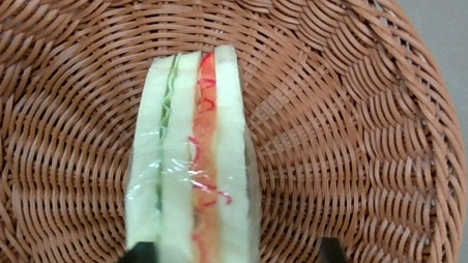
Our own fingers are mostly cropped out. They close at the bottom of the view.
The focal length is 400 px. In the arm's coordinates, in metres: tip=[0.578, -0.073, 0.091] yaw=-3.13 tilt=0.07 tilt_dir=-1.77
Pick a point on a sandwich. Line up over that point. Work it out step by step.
Sandwich: pixel (196, 213)
Going straight down, the gripper lands at: (240, 253)
Offset right in the picture ≈ -0.018 m
Offset up in the picture ≈ 0.018 m
Picture right, in the arm's axes = (cos(yaw), sin(yaw)) = (cos(-3.13), sin(-3.13)) = (-1.000, -0.012)
Picture up, in the arm's axes = (-sin(yaw), cos(yaw)) = (0.012, -1.000)
Move = offset right × picture right + offset up × picture up = -0.018 × (-1.000, -0.012) + 0.018 × (0.012, -1.000) = (0.018, -0.018) m
Target = tip + move = (0.578, -0.073) + (0.018, -0.018) = (0.596, -0.091) m
Length of the move = √(0.018² + (-0.018)²) = 0.025 m
Lined up before moving (within 0.02 m)? 0.025 ≥ 0.02, so no
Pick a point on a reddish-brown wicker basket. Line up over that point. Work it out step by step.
Reddish-brown wicker basket: pixel (30, 77)
Going straight down, the gripper lands at: (240, 253)
Offset right in the picture ≈ -0.124 m
Offset up in the picture ≈ 0.075 m
Picture right, in the arm's axes = (cos(yaw), sin(yaw)) = (cos(-3.13), sin(-3.13)) = (-1.000, -0.012)
Picture up, in the arm's axes = (-sin(yaw), cos(yaw)) = (0.012, -1.000)
Move = offset right × picture right + offset up × picture up = -0.124 × (-1.000, -0.012) + 0.075 × (0.012, -1.000) = (0.125, -0.074) m
Target = tip + move = (0.578, -0.073) + (0.125, -0.074) = (0.703, -0.147) m
Length of the move = √(0.125² + (-0.074)²) = 0.145 m
Lined up before moving (within 0.02 m)? 0.145 ≥ 0.02, so no
